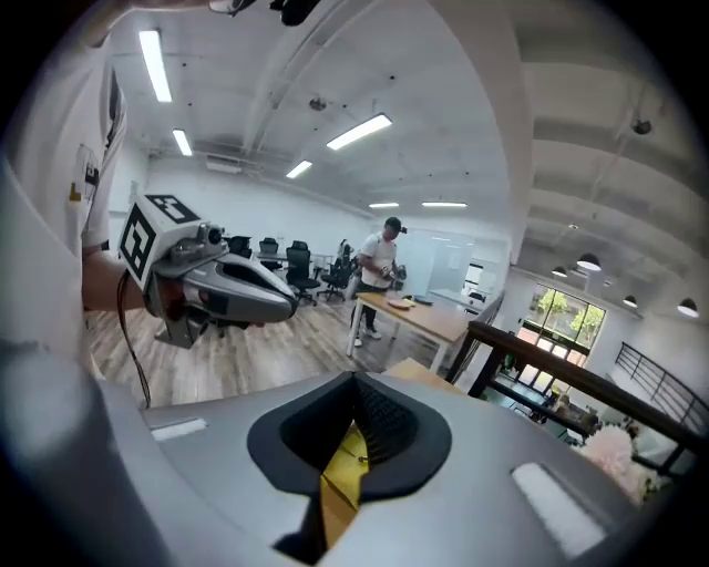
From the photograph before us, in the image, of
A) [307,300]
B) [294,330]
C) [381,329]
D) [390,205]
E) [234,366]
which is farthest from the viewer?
[390,205]

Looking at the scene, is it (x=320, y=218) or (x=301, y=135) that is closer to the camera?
(x=301, y=135)

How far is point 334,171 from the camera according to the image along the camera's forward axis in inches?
197.06

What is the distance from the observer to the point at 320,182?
5.113m

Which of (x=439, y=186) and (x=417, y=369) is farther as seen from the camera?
(x=439, y=186)

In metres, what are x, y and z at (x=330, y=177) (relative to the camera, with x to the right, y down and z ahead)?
(-0.823, -3.804, 5.255)

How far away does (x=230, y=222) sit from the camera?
4.143 meters

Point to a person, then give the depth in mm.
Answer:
(379,267), 1972 mm

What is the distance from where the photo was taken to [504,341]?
0.584 metres

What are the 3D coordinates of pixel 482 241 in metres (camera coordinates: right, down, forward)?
(4.157, -1.426, 4.561)

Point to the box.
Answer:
[346,466]

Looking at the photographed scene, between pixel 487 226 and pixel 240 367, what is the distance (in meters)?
6.404

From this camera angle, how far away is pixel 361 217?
6784 millimetres

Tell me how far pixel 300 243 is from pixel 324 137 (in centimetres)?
265.6

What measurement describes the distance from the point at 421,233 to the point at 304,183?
168.89 inches

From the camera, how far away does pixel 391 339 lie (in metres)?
2.531

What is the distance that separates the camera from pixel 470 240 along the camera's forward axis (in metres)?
4.504

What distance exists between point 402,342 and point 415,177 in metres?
4.663

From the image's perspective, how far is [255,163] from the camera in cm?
340.7
